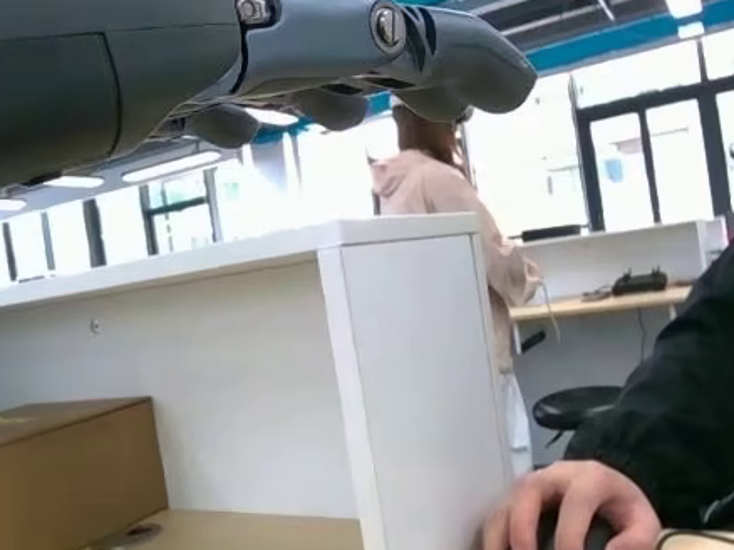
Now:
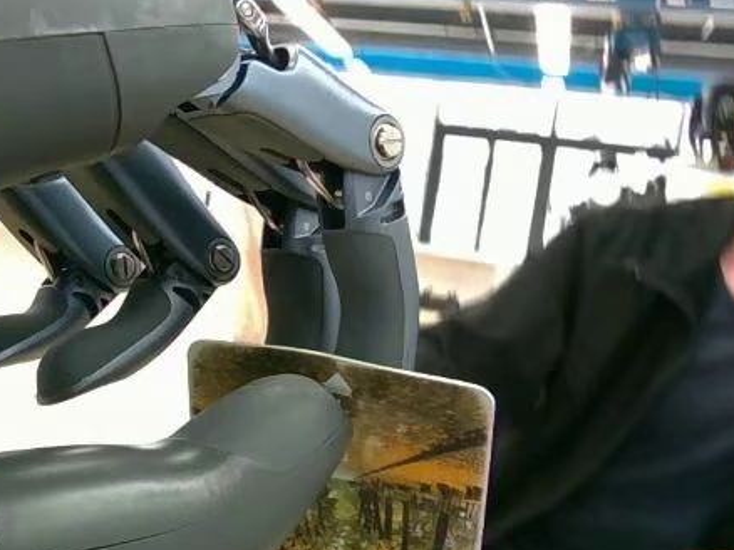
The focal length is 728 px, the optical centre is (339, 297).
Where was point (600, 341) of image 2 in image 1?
out of view
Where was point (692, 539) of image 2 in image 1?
out of view
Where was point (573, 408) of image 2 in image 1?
out of view
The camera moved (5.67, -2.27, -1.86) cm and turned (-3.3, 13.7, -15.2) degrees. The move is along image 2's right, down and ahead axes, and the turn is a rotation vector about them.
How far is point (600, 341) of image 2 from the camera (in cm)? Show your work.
In image 1: out of view, so can't triangulate
Estimated depth: about 76.7 cm
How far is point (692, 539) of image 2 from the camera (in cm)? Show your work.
In image 1: out of view, so can't triangulate
Estimated depth: about 77.3 cm
